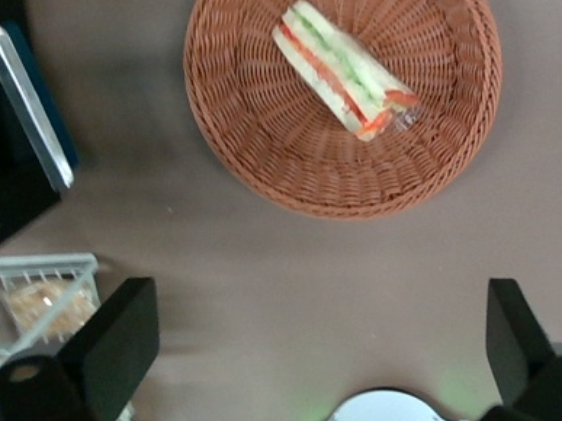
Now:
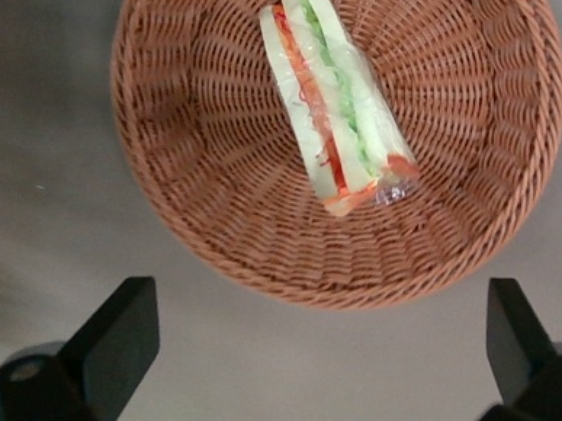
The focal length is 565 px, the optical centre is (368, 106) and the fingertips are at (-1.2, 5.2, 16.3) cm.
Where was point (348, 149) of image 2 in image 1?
[359, 97]
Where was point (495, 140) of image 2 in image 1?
[461, 57]
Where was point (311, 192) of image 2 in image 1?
[351, 139]
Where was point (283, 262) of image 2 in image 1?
[352, 194]
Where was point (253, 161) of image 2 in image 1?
[306, 135]
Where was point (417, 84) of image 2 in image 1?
[394, 41]
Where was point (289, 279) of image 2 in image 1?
[360, 203]
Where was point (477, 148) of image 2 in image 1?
[452, 68]
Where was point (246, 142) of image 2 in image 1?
[296, 124]
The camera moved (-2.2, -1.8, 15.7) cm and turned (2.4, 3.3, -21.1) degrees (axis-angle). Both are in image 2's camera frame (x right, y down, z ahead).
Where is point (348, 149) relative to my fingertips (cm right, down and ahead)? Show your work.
In image 1: (359, 97)
Lens distortion: small
Corrected for the turn = (359, 97) rotated by (-2.4, -3.3, 21.1) degrees = (327, 112)
Parallax in y = 112 - 149 = -37 px
Pixels from centre = 112 - 106 = 6 px
Depth = (focal length · move down - pixels from centre · move ahead) / parallax = (565 · (-1.8) - 6 · 15.7) / (-37) = (-1017 - 94.2) / (-37) = -1111.2 / (-37) = 30.0 cm
Right of the camera = (x - centre x) · depth / focal length = (348 - 368) · 30.0 / 565 = -1.1 cm
Down from the camera = (y - centre y) · depth / focal length = (149 - 106) · 30.0 / 565 = 2.3 cm
From the fingertips = (right, down, depth) - fingertips = (-1.1, 2.3, 30.0) - (-1.2, 5.2, 16.3) = (0.1, -2.9, 13.7) cm
Between the fingers? no
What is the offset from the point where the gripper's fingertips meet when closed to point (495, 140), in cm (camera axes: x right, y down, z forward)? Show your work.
In image 1: (461, 57)
Lens distortion: small
Corrected for the turn = (461, 57) rotated by (-2.4, -3.3, 21.1) degrees = (435, 111)
Parallax in x = 435 - 495 = -60 px
Pixels from centre = 435 - 368 = 67 px
Depth = (focal length · move right - pixels from centre · move ahead) / parallax = (565 · (-2.2) - 67 · 15.7) / (-60) = (-1243 - 1051.9) / (-60) = -2294.9 / (-60) = 38.2 cm
Right of the camera = (x - centre x) · depth / focal length = (495 - 368) · 38.2 / 565 = 8.6 cm
Down from the camera = (y - centre y) · depth / focal length = (140 - 106) · 38.2 / 565 = 2.3 cm
From the fingertips = (right, down, depth) - fingertips = (8.6, 2.3, 38.2) - (-1.2, 5.2, 16.3) = (9.8, -2.9, 21.9) cm
Between the fingers? no
